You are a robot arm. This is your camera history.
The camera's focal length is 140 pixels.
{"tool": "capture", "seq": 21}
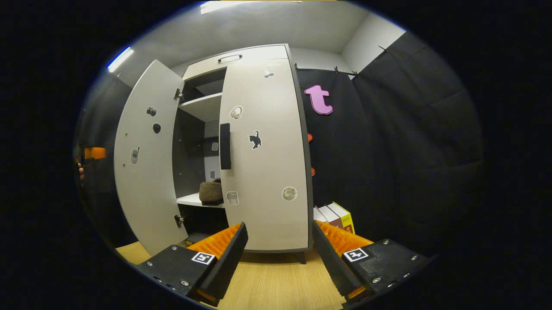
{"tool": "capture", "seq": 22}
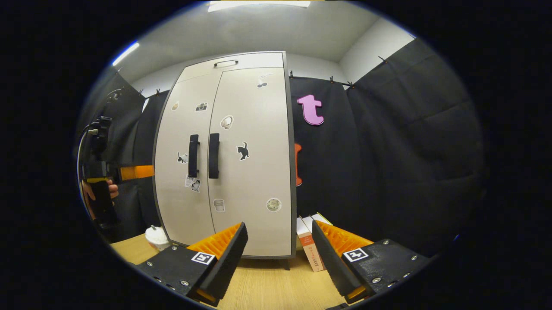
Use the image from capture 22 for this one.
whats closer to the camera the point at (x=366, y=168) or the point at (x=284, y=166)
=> point at (x=284, y=166)
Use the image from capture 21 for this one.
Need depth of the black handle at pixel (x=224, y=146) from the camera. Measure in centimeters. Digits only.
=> 36.2
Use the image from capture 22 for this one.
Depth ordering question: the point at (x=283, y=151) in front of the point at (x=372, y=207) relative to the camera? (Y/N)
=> Y
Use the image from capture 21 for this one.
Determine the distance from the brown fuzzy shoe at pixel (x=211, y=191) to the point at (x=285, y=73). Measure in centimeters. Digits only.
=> 52.2
